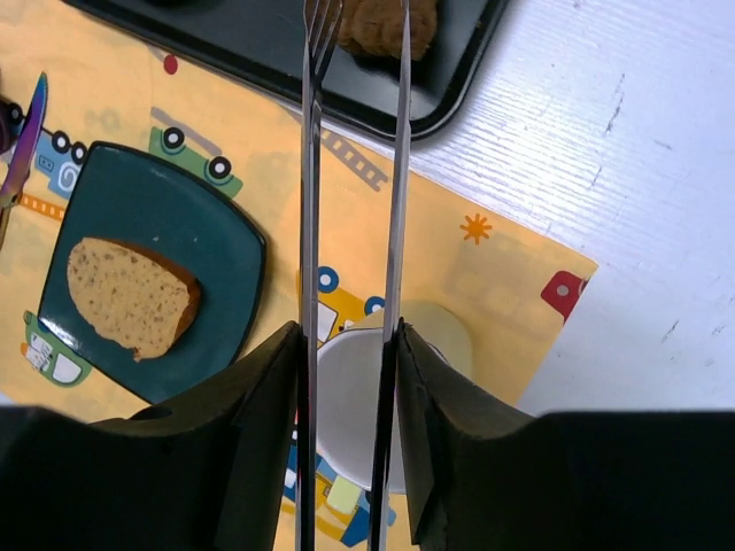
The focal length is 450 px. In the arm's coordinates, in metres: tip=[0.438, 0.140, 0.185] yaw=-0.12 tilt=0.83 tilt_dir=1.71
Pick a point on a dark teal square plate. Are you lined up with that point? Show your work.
Dark teal square plate: at (133, 198)
Going straight down, the gripper lands at: (425, 285)
Gap right in the image ≈ -0.224 m
Gap up in the image ≈ 0.063 m
Image right, in the arm's axes = (cos(yaw), sin(yaw)) = (cos(-0.12), sin(-0.12)) = (0.993, -0.120)
Image up, in the arm's axes = (-sin(yaw), cos(yaw)) = (0.120, 0.993)
Move = gap right * image right + gap up * image up = -0.224 * (0.993, -0.120) + 0.063 * (0.120, 0.993) = (-0.215, 0.089) m
Goal = tip + move = (0.438, 0.140) + (-0.215, 0.089) = (0.223, 0.229) m
Length of the move = sqrt((-0.215)^2 + 0.089^2) = 0.233 m
Lined up (within 0.02 m)? 0.233 >= 0.02, so no
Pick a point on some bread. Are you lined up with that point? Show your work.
Bread: at (139, 299)
Going straight down, the gripper lands at: (425, 285)
Gap right in the image ≈ -0.212 m
Gap up in the image ≈ -0.014 m
Image right, in the arm's axes = (cos(yaw), sin(yaw)) = (cos(-0.12), sin(-0.12)) = (0.993, -0.120)
Image up, in the arm's axes = (-sin(yaw), cos(yaw)) = (0.120, 0.993)
Move = gap right * image right + gap up * image up = -0.212 * (0.993, -0.120) + (-0.014) * (0.120, 0.993) = (-0.212, 0.012) m
Goal = tip + move = (0.438, 0.140) + (-0.212, 0.012) = (0.226, 0.152) m
Length of the move = sqrt((-0.212)^2 + 0.012^2) = 0.212 m
Lined up (within 0.02 m)? 0.212 >= 0.02, so no
